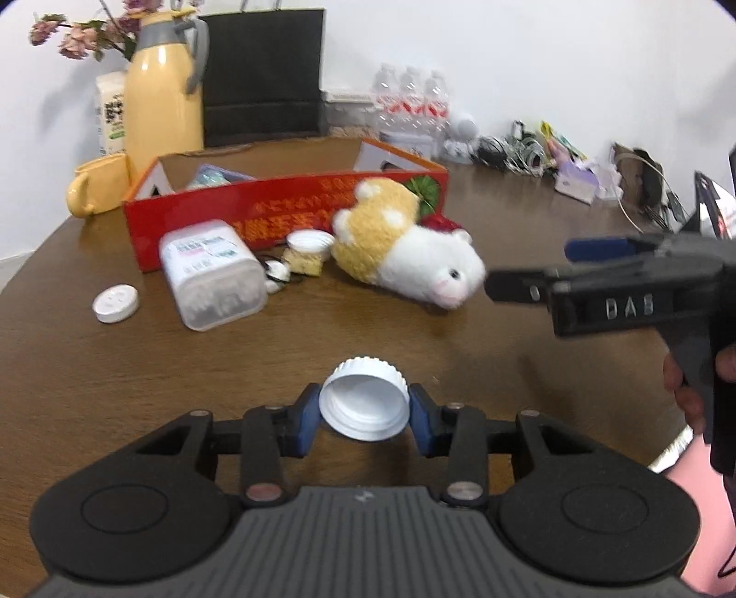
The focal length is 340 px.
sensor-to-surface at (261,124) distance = 57.1 centimetres
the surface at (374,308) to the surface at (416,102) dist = 64.3 centimetres
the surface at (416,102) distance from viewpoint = 67.9 centimetres
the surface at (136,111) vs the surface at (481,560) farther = The surface at (136,111)
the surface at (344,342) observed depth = 22.1 centimetres
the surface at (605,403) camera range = 18.7 centimetres
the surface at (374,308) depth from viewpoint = 25.3 centimetres
